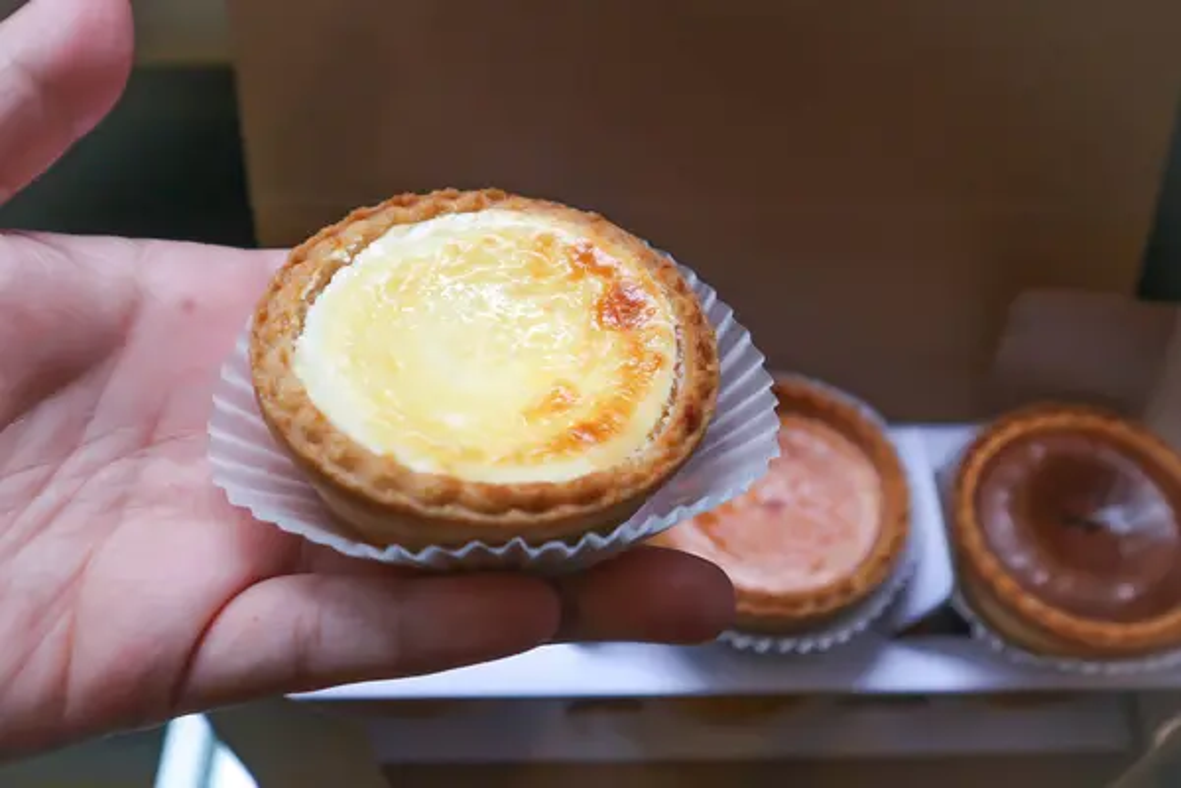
The estimated depth of the white paper wrapper seen at (662, 511) from the camera is 304 millimetres.
Of the two, pixel (394, 32) and pixel (247, 656), the farther is pixel (394, 32).
The cheese tart seen at (483, 369) lies at roughly 285 millimetres from the camera.
The golden brown tart crust seen at (447, 497) sits 269 millimetres from the camera.
From the lens, pixel (735, 152) is about 364 millimetres away.
From the lens, pixel (160, 647) is about 278 millimetres away.
